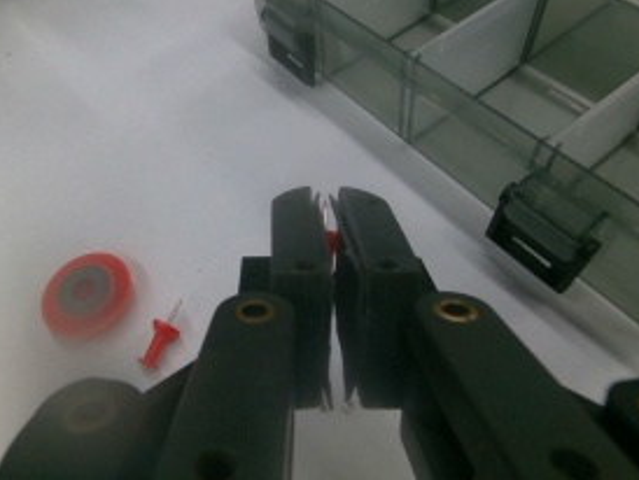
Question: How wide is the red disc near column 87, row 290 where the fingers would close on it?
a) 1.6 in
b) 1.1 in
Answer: b) 1.1 in

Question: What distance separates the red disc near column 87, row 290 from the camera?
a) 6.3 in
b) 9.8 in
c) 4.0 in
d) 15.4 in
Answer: a) 6.3 in

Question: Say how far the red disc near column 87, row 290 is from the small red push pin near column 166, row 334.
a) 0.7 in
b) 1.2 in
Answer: b) 1.2 in

